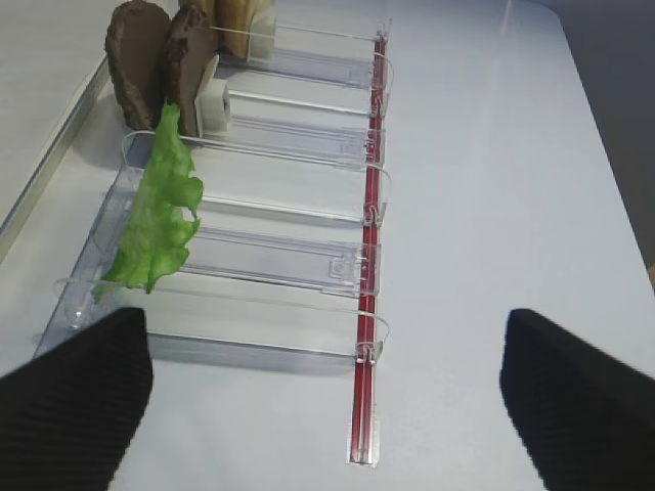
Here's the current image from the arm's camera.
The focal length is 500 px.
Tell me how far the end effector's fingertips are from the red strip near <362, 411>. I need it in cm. About 18 centimetres from the red strip near <362, 411>.
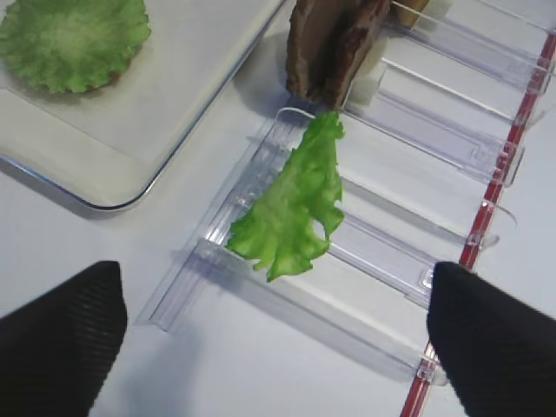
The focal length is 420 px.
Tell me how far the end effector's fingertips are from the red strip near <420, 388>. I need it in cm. About 21 centimetres from the red strip near <420, 388>.
